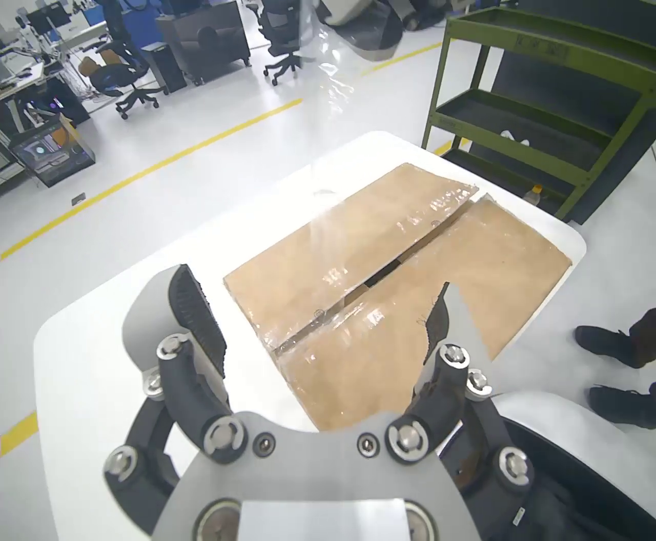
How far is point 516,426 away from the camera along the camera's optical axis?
1.746 ft

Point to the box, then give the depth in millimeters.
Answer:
(487, 261), 252 millimeters

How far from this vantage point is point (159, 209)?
1.60 m

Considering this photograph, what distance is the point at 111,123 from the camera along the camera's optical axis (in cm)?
253.3

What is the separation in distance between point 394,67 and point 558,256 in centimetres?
328.4

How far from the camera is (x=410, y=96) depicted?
217.6 centimetres

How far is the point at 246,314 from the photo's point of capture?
0.807 feet

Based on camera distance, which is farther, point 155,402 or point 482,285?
point 482,285

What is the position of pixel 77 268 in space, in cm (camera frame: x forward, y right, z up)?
(137.9, -144.2, 3.6)

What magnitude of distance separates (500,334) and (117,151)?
3025 mm

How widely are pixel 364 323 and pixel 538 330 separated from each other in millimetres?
1121

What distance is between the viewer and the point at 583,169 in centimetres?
78.8

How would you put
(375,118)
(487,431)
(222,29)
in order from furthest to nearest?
(222,29) → (375,118) → (487,431)

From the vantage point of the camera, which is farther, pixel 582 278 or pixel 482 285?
pixel 582 278

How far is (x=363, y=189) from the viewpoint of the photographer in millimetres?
339

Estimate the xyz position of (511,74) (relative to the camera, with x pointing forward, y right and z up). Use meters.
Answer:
(1.023, 0.875, 0.915)

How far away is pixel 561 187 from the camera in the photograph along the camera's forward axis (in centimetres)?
102.2

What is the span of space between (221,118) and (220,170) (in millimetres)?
866
